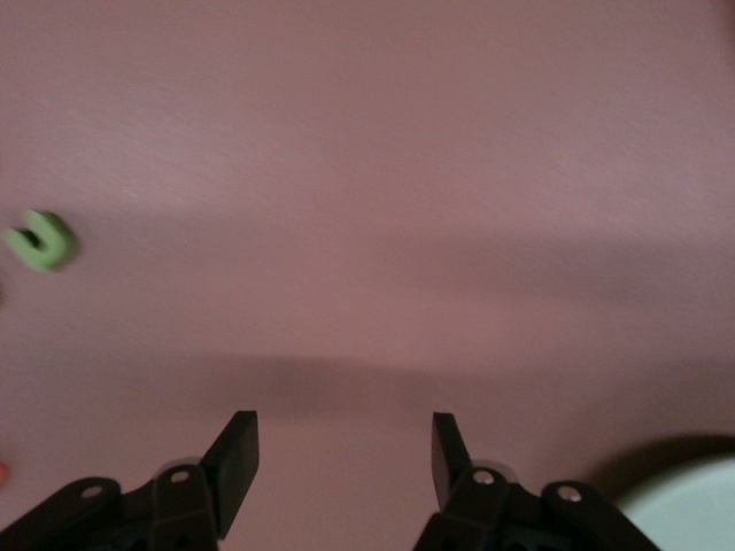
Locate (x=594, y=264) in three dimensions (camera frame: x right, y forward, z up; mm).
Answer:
(113, 224, 8)

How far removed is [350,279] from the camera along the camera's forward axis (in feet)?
0.744

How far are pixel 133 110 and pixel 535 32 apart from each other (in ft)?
0.645

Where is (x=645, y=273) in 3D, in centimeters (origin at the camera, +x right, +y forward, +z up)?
(14.0, 22.4, 0.3)

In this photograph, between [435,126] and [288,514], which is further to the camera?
[288,514]

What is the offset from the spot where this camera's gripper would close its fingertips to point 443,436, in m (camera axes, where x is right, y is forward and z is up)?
(0.033, -0.027, 0.014)

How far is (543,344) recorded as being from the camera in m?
0.231

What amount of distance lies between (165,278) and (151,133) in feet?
0.236

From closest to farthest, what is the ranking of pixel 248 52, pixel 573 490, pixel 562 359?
pixel 573 490 < pixel 248 52 < pixel 562 359

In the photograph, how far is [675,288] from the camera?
22.5 centimetres

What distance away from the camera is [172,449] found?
0.795 feet

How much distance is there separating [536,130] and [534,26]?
0.047m

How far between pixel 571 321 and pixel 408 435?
0.342 ft

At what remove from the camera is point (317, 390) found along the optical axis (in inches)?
9.29

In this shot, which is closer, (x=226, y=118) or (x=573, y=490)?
(x=573, y=490)

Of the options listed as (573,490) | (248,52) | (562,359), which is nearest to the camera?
(573,490)

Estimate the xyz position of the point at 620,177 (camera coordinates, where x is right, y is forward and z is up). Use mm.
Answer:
(123, 217, 51)

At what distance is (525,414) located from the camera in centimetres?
23.6

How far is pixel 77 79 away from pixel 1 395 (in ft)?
0.562

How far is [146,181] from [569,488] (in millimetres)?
220

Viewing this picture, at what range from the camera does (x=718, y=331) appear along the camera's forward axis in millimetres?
228

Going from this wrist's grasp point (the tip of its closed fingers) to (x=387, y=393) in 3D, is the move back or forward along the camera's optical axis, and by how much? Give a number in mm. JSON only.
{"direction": "forward", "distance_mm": 71}

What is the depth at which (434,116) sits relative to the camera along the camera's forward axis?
0.703 feet

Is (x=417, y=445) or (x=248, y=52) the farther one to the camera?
(x=417, y=445)

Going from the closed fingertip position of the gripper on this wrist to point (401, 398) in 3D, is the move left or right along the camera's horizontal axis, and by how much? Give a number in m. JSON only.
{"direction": "right", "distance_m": 0.026}

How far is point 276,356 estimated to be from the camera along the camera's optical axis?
9.19 inches

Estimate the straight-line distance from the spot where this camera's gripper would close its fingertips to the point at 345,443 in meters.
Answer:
0.081
